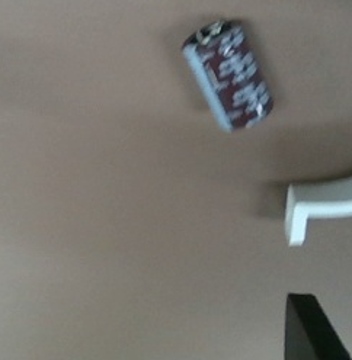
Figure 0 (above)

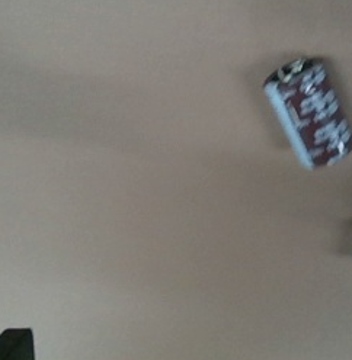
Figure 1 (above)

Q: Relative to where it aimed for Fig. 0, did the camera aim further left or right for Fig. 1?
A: left
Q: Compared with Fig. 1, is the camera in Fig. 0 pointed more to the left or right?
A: right
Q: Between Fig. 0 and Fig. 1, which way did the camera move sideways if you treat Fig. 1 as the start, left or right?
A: right
